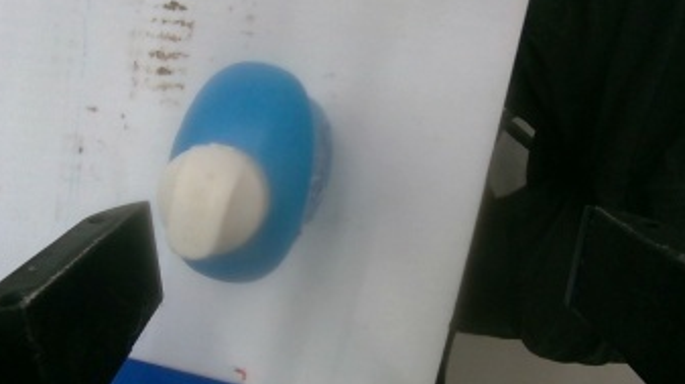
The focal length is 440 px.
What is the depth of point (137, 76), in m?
0.32
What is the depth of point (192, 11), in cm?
30.9
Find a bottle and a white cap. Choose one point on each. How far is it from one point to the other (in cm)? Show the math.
Bottle: pixel (244, 173), depth ≈ 13.0 cm
White cap: pixel (212, 192), depth ≈ 12.5 cm
Offset across the image ≈ 1.0 cm
Depth offset = 13.0 - 12.5 = 0.5 cm
Total distance = sqrt(offset across the image^2 + depth offset^2) = sqrt(1.0^2 + 0.5^2) = 1.1 cm
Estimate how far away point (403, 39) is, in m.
0.30
